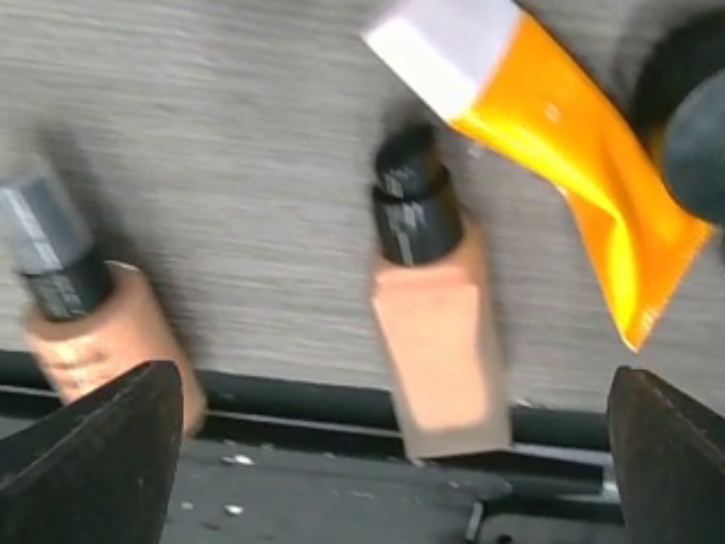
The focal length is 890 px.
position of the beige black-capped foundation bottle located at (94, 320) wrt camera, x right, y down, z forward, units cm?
[-8.7, 1.3, 24.6]

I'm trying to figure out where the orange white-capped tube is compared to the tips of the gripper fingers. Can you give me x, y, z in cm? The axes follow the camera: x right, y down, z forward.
[1.3, -7.3, 5.2]

